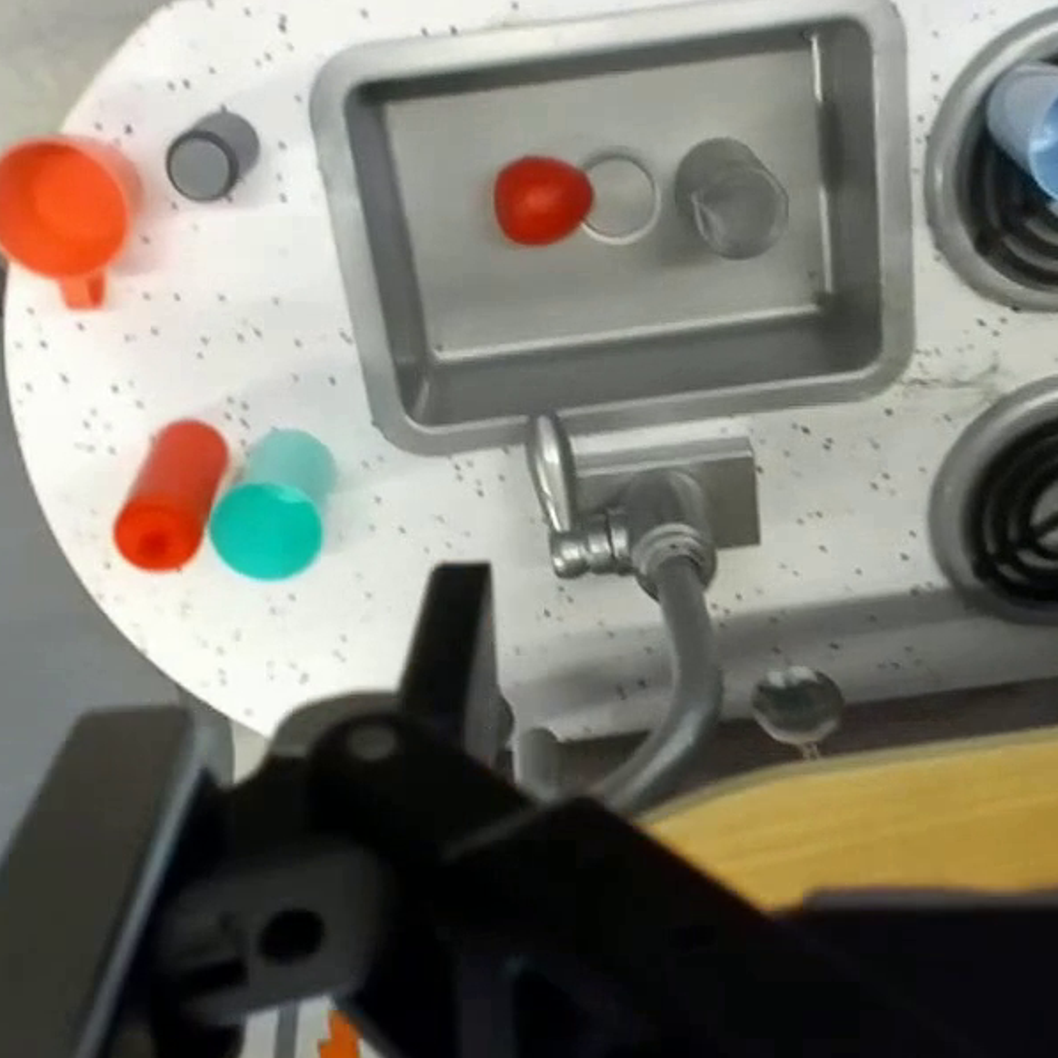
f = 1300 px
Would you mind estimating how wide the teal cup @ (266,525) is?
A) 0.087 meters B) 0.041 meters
B) 0.041 meters
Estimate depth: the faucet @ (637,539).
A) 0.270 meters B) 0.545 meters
B) 0.545 meters
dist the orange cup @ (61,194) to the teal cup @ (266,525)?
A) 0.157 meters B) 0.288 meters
A) 0.157 meters
